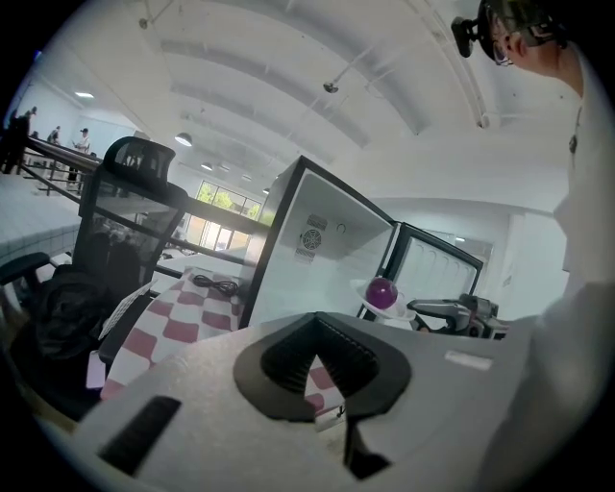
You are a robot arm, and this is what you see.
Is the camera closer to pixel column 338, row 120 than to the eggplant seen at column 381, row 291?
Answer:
no
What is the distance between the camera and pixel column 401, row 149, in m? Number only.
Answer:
2.310
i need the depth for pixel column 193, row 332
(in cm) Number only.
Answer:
27.1
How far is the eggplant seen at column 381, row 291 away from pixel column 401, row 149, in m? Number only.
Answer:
3.356
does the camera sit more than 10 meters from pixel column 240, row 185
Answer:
no
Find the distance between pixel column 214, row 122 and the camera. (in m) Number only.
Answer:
2.909
